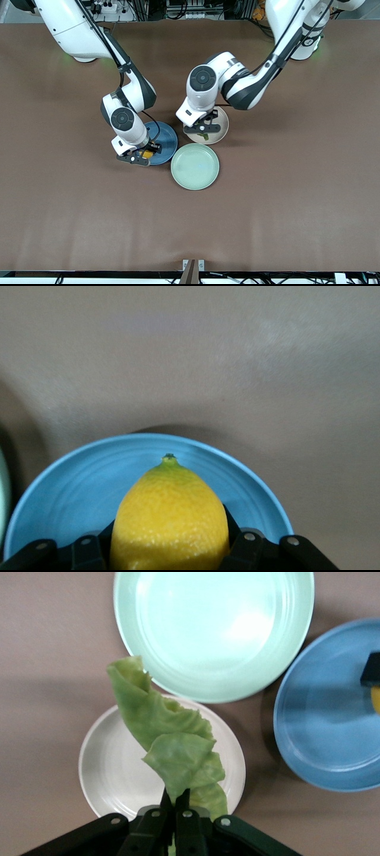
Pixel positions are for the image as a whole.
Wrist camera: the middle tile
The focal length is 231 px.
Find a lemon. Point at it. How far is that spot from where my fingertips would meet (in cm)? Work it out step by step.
Where the fingertips would meet: pixel (176, 512), depth ≈ 16.4 cm
Lemon: pixel (170, 514), depth ≈ 10.8 cm
Forward = object depth − fingertip depth = 10.8 − 16.4 = -5.6 cm
Right of the fingertips ≈ 0.1 cm
Down from the fingertips ≈ -1.9 cm
Distance = √(forward² + right² + down²) = √((-5.6)² + 0.1² + (-1.9)²) = 5.9 cm
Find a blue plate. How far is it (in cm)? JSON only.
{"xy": [71, 487], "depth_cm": 15.6}
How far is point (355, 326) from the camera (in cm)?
15.1
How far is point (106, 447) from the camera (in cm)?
14.8
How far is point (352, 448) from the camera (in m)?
0.166
